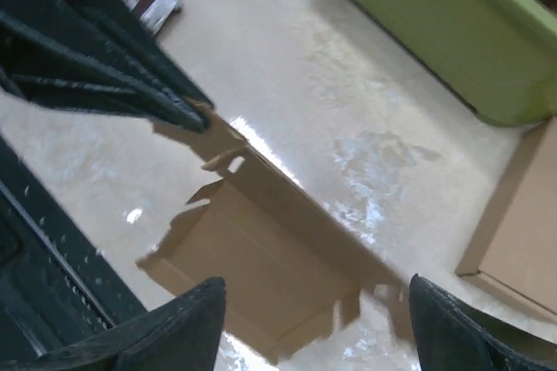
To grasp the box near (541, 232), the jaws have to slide right.
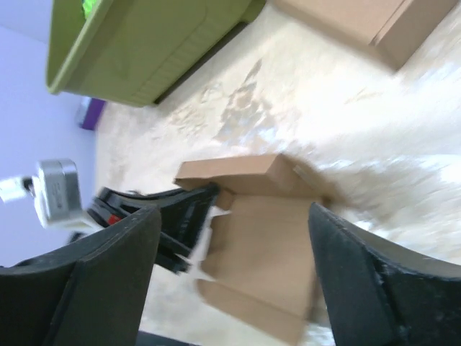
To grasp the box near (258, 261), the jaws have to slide right.
